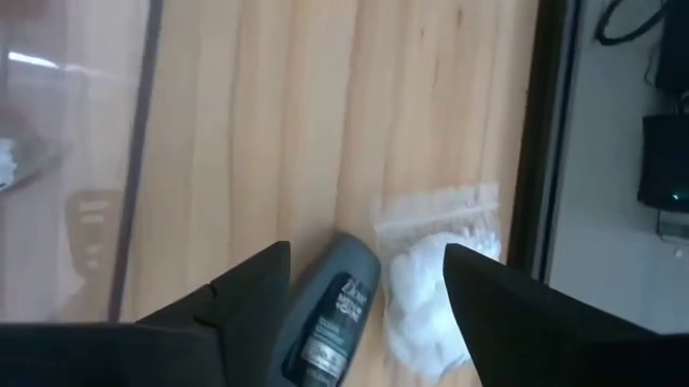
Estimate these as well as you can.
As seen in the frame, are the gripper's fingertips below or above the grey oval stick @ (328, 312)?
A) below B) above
B

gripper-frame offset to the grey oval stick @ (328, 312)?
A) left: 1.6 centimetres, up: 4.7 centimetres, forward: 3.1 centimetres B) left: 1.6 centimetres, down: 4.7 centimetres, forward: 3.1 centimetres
B

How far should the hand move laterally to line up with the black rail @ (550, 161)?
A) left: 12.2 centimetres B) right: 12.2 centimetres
B

